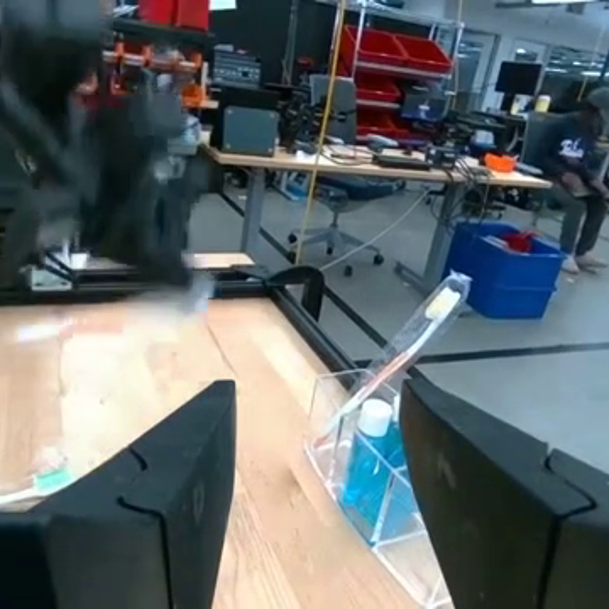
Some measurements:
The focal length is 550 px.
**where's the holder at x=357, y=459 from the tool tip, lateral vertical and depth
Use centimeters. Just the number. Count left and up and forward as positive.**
-6.1, -20.4, +26.1

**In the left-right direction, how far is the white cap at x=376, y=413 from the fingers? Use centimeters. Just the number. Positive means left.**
-7.4

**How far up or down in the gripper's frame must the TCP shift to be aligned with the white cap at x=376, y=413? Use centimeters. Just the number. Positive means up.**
-16.6

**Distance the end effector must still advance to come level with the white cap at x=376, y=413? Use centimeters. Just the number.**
26.6

